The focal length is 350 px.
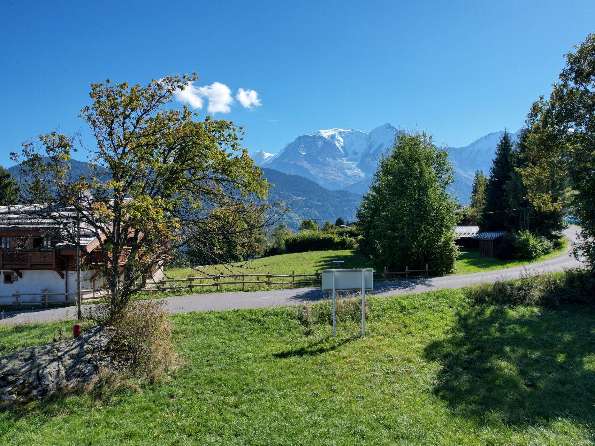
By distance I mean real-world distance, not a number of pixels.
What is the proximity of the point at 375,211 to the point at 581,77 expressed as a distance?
20918 mm

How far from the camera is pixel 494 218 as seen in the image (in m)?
49.5

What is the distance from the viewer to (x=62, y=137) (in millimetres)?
10195

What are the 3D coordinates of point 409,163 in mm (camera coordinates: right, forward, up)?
(8853, 28351, 4696)

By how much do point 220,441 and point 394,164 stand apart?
26.1 metres

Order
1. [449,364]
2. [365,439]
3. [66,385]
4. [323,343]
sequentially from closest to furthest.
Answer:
[365,439], [66,385], [449,364], [323,343]

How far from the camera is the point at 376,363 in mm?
10482

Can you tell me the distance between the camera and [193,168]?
11.0m

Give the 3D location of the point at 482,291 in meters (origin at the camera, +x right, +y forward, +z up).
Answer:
(8.90, 17.38, -3.29)

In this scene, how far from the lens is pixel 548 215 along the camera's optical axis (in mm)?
44129

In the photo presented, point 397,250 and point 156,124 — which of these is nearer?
point 156,124

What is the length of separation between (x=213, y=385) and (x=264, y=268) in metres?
32.3

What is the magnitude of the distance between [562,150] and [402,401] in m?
18.3

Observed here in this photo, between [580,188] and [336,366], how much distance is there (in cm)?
1630

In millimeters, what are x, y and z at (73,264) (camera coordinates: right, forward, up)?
(-17034, 26152, -3165)

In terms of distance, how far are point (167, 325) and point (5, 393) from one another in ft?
16.3

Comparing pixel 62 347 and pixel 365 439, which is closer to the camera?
pixel 365 439

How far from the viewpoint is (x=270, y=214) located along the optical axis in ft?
39.0

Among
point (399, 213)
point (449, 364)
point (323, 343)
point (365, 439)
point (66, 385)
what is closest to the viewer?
point (365, 439)

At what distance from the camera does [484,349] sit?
11388mm

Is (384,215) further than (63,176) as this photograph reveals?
Yes

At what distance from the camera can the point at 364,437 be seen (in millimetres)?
6684

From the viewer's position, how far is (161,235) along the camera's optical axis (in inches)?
399
